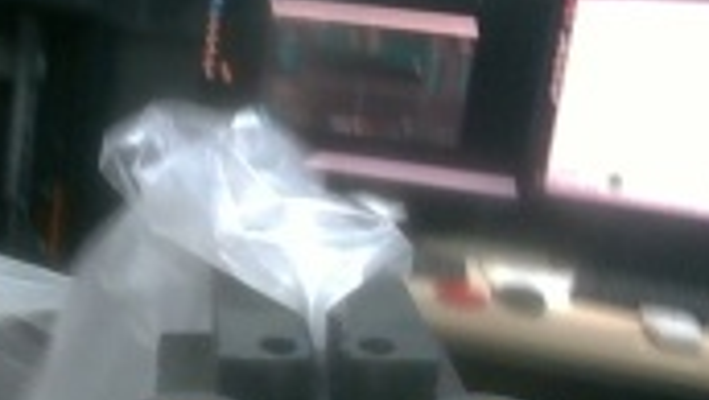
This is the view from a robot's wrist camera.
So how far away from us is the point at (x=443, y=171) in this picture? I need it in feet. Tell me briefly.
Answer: That's 5.4 ft.
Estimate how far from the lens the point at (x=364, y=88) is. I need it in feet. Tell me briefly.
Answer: Roughly 5.4 ft from the viewpoint.
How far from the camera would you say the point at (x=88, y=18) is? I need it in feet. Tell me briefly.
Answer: 6.7 ft.
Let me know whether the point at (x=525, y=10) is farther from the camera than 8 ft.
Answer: Nope.
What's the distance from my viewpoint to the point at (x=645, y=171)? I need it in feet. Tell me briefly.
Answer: About 5.0 ft from the camera.
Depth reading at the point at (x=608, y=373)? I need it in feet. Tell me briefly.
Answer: I'd estimate 3.8 ft.
